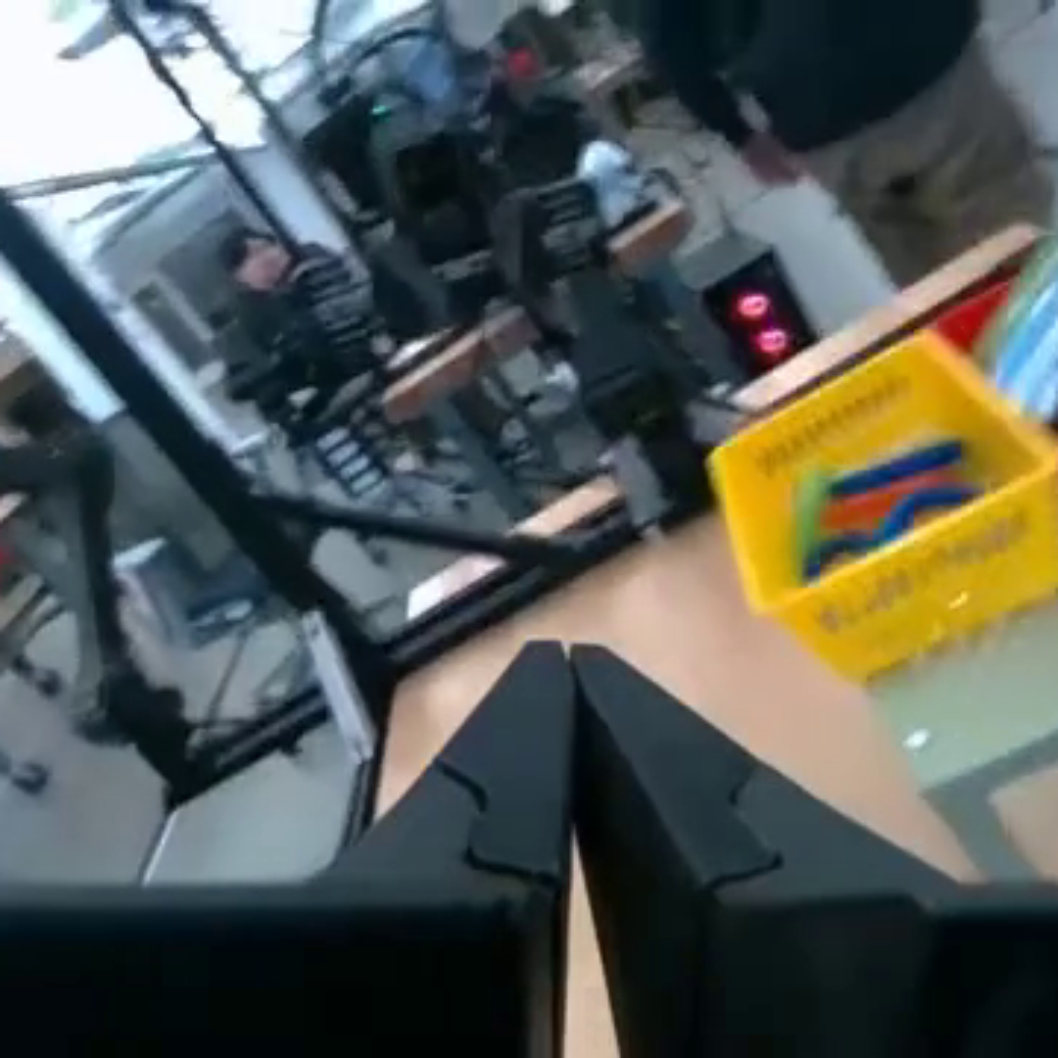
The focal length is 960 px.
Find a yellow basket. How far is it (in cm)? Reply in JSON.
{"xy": [983, 559], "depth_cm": 33.5}
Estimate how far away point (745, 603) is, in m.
0.70
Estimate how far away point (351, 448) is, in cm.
228.0
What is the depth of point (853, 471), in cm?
43.7
